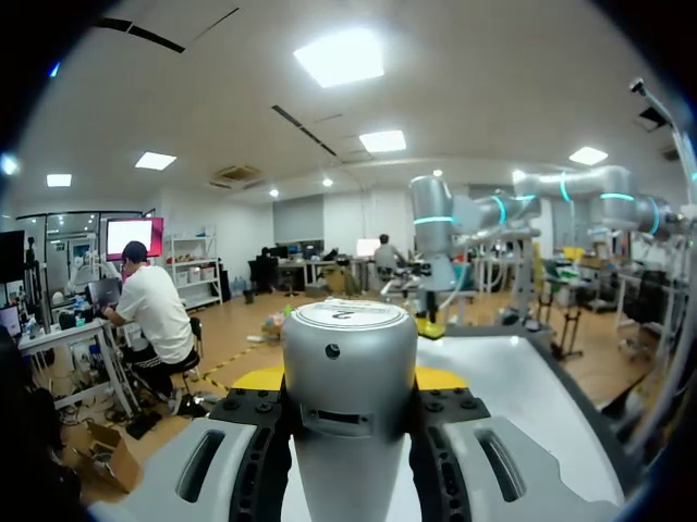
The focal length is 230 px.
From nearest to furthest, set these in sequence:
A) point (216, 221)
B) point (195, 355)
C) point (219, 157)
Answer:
point (195, 355) → point (219, 157) → point (216, 221)

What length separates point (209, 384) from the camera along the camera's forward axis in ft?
4.99

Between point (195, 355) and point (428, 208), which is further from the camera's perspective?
point (195, 355)

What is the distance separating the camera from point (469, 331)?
0.74 m

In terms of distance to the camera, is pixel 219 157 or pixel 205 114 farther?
pixel 219 157

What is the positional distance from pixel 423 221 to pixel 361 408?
520 millimetres

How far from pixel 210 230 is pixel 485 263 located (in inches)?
238.31

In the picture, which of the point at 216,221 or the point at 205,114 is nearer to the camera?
the point at 205,114

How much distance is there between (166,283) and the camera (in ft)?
3.55

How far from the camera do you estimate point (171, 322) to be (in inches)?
40.39

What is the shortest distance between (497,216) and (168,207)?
5.12m

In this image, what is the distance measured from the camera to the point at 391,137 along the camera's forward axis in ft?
9.41

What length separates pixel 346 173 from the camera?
4.23 m

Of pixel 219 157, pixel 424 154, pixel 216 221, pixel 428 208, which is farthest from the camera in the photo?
pixel 216 221

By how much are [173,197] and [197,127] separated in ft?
7.97

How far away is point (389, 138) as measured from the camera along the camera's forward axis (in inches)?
114.50

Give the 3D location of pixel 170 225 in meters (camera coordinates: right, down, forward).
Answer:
(-3.653, -0.868, 3.464)

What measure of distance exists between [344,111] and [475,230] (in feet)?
7.82

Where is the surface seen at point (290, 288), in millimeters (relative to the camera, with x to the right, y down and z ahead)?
(-1556, 479, 5476)

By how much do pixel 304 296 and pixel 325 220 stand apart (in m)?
1.84

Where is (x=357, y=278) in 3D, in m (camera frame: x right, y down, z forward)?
(0.080, 0.215, 5.052)

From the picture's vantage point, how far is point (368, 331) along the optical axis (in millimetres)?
70

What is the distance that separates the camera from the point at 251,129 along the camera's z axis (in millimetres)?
2292
